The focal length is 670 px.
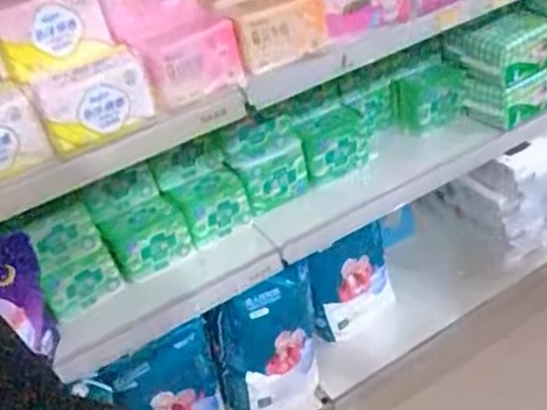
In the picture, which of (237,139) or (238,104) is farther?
(237,139)

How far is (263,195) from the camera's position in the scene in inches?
54.07

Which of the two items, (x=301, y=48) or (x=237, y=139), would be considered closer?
(x=301, y=48)

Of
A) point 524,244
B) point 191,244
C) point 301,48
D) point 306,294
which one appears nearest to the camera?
point 301,48

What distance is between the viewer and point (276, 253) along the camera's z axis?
128.9 cm

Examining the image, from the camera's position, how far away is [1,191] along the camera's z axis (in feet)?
3.155

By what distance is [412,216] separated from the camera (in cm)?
168.5

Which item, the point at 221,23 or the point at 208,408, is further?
the point at 208,408

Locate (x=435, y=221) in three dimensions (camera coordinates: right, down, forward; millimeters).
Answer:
(410, 43, 1665)

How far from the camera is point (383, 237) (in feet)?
5.797

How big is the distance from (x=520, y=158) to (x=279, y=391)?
2.407 ft

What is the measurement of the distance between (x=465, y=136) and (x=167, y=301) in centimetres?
75.7

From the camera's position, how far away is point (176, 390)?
4.364ft

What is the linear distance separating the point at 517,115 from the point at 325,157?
415 mm

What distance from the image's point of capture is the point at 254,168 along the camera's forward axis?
4.362 ft

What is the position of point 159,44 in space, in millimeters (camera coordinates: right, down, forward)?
(-167, -236, 1025)

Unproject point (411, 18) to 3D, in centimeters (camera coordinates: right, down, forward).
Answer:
(23.8, -32.3, 115.9)

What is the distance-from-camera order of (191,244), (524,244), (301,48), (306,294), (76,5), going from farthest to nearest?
(524,244)
(306,294)
(191,244)
(301,48)
(76,5)

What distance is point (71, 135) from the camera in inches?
38.07

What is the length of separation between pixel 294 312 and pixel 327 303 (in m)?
0.085

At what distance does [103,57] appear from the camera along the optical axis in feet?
3.239

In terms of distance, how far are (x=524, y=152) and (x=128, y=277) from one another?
0.876 meters

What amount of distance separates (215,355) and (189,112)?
1.906ft
